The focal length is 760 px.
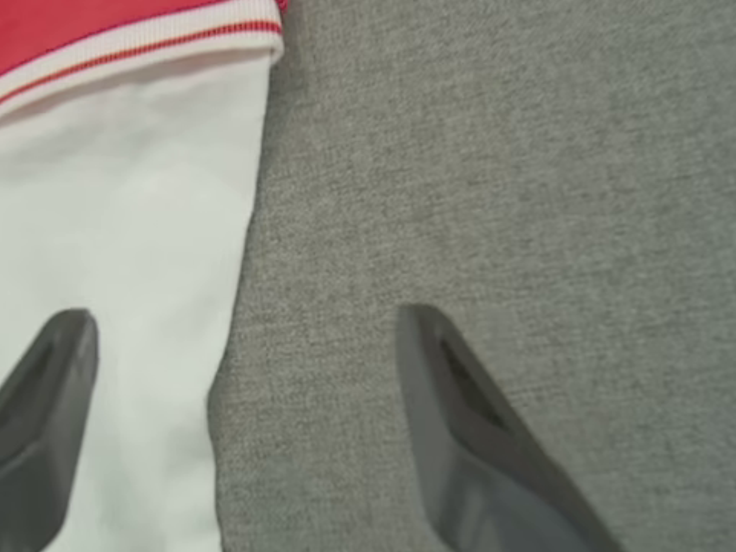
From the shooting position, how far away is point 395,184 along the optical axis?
15.0 centimetres

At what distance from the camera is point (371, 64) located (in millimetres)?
160

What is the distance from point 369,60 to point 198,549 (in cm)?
10.3

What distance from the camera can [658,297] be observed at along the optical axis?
137 mm

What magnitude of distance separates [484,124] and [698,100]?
3.6 centimetres

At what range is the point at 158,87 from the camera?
152mm

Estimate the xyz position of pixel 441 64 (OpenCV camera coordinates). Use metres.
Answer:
(0.014, -0.042, 0.157)

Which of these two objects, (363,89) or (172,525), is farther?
(363,89)

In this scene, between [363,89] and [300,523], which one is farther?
[363,89]

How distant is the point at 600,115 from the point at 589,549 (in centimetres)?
9.3

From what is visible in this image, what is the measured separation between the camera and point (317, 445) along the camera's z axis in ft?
0.46

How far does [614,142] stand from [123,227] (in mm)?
94

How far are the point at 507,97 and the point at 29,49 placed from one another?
0.341 feet

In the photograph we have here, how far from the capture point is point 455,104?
0.15 metres

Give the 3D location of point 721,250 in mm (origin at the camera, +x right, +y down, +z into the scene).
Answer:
(57, -4, 137)

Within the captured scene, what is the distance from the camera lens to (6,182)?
150 millimetres

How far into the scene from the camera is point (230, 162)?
0.500 feet

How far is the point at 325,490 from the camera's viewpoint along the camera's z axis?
138 millimetres

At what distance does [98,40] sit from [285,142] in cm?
4.7

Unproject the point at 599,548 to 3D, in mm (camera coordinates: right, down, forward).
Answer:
(21, 25, 75)
